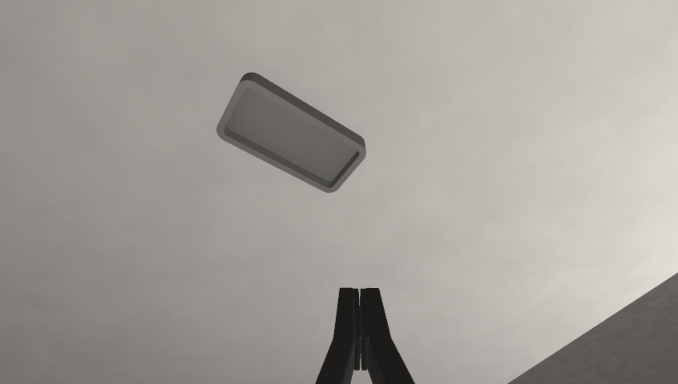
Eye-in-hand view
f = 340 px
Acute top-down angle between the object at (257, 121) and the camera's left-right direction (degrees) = 34
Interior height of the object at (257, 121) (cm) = 0.8
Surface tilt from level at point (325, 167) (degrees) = 0
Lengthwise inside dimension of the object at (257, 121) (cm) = 8.3
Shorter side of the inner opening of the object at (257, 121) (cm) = 3.8
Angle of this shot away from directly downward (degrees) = 39
